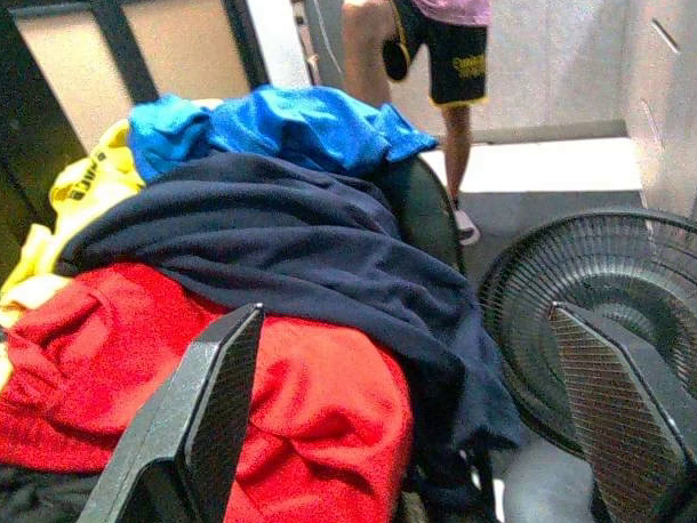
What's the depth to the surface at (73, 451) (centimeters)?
It's 28.2 cm away.

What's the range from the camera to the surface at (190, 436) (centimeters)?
It's 7.0 cm away.

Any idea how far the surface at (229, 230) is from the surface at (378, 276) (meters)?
I'd say 0.118 m.

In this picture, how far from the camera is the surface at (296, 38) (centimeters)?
Maybe 129.6 cm.

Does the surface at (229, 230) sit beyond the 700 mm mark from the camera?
no

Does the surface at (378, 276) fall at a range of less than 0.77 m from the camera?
yes

